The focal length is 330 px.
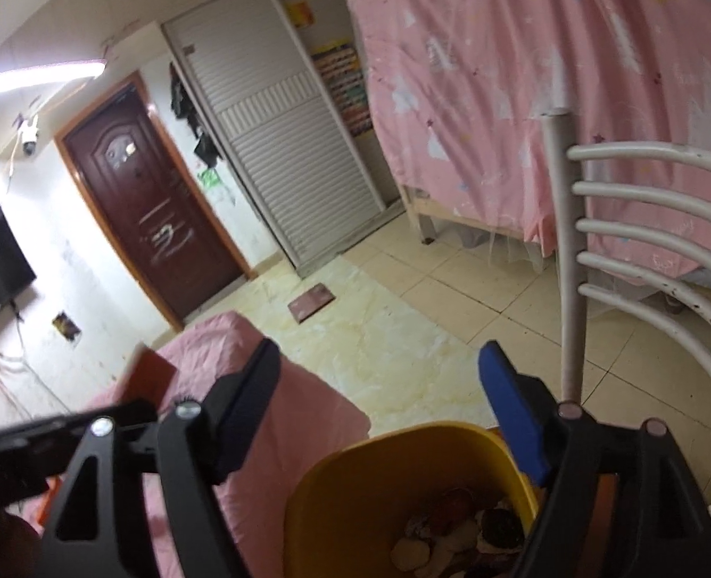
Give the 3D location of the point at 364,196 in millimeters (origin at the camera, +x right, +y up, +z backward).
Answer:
(61, 641, -2220)

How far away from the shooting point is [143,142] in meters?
2.072

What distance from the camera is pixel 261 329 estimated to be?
1967 mm

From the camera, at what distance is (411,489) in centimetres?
34.9

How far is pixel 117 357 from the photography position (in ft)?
6.200

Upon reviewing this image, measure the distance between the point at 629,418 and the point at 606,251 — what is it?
1.635ft

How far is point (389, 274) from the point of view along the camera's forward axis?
1.783 m

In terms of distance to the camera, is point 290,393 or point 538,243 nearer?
point 290,393

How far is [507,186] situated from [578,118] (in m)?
0.415

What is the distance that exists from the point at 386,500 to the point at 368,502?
0.090ft

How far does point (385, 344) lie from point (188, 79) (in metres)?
1.868

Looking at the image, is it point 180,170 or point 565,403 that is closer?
point 565,403

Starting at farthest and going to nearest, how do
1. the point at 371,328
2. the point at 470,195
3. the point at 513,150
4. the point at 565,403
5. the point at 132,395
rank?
the point at 371,328, the point at 470,195, the point at 513,150, the point at 132,395, the point at 565,403

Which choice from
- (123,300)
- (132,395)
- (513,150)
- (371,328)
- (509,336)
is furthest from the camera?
(123,300)

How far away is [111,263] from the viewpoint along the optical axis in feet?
7.098

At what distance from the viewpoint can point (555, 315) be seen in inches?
40.64

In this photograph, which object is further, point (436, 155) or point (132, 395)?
point (436, 155)

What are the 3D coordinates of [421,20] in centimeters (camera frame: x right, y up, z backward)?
(23.7, 103.2, -93.1)

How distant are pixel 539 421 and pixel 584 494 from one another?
26 millimetres

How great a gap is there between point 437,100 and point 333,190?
111.8 cm

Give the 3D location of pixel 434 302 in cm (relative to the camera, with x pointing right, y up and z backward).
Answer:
(35.1, -6.0, -143.5)

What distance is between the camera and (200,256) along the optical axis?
2.550m

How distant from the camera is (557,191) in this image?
0.251 meters
